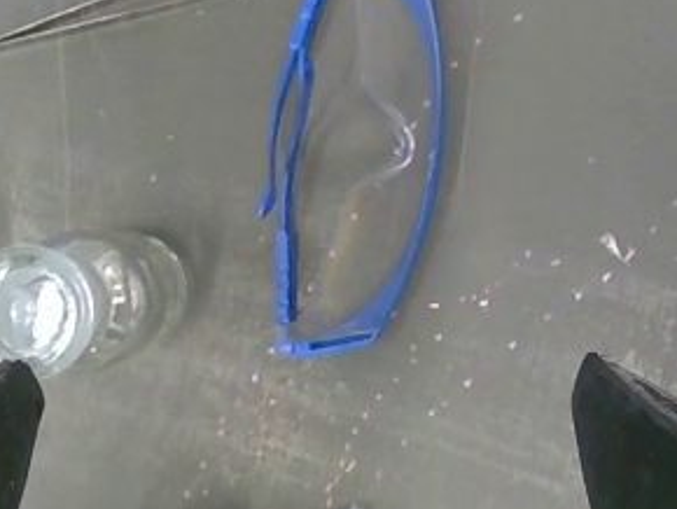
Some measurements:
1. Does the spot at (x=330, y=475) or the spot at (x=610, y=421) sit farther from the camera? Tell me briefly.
The spot at (x=330, y=475).
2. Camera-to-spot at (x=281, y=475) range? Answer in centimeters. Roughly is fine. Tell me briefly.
The camera is 34 centimeters from the spot at (x=281, y=475).
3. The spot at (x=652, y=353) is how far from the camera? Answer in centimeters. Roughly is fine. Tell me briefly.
32 centimeters from the camera.
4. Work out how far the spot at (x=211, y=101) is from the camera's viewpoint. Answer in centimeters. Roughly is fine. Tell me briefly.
Depth: 34 centimeters.
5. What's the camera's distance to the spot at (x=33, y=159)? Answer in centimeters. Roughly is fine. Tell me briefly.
About 35 centimeters from the camera.
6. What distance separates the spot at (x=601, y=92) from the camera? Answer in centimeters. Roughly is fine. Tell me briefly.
32 centimeters, roughly.
